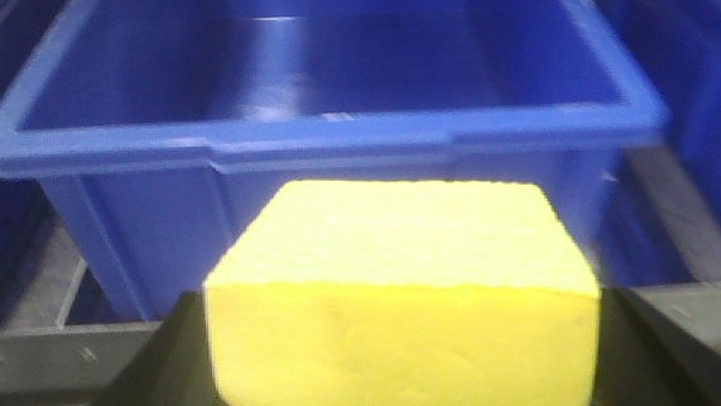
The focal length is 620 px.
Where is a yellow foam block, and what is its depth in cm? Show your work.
Location: (402, 328)
Endpoints: (210, 333), (596, 333)
Apparent span = 596 - 210 = 386 px
Physical span ≈ 5.1 cm
Distance from the camera = focal length × physical span / apparent span = 620 × 5.1 / 386 = 8.2 cm
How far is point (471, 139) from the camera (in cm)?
32.0
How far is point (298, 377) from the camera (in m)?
0.083
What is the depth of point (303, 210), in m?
0.099
